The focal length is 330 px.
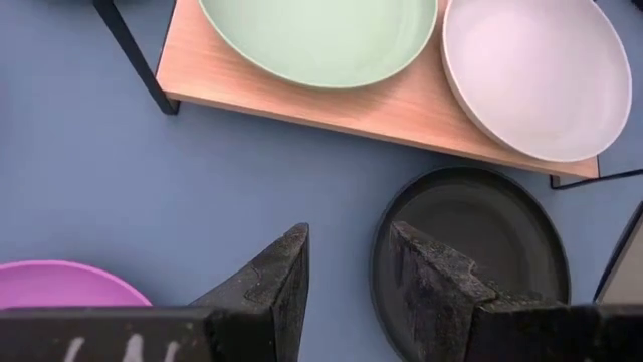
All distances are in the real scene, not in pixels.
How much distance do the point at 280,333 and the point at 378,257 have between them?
23.2 cm

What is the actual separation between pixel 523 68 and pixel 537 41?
38 millimetres

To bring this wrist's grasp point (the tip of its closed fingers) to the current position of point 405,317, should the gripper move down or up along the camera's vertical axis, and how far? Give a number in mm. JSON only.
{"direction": "down", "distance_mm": 98}

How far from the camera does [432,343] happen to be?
0.250ft

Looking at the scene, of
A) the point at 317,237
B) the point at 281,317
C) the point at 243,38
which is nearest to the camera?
the point at 281,317

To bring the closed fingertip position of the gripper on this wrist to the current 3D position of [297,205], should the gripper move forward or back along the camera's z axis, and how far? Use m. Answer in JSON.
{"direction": "forward", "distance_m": 0.183}

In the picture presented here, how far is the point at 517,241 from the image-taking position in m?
0.322

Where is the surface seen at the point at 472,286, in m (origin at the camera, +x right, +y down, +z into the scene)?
(0.029, 0.020, 0.064)

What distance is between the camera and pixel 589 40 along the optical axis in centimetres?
32.1

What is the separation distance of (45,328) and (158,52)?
314 millimetres

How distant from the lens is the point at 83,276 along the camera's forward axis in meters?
0.234

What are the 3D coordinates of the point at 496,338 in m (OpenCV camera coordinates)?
(0.028, 0.025, 0.052)

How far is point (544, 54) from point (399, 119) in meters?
0.188

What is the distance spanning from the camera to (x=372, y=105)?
281mm

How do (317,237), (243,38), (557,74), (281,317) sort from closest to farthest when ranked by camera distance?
(281,317) < (243,38) < (317,237) < (557,74)

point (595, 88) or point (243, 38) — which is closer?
point (243, 38)

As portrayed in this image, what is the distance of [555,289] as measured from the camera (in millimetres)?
311

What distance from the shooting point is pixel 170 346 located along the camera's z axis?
0.117 ft

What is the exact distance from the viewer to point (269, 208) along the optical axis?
28.6 cm

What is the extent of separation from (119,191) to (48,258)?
2.70 inches

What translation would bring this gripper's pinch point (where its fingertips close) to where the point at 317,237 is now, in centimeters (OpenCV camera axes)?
(-1.6, 2.9, 18.1)

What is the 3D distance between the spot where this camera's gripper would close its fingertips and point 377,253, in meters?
0.186

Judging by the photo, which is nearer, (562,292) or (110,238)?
(110,238)

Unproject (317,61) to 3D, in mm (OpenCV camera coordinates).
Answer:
(-5, -100, 267)

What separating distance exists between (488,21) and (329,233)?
0.269m

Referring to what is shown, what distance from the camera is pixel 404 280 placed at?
93 mm

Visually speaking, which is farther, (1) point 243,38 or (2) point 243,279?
(1) point 243,38
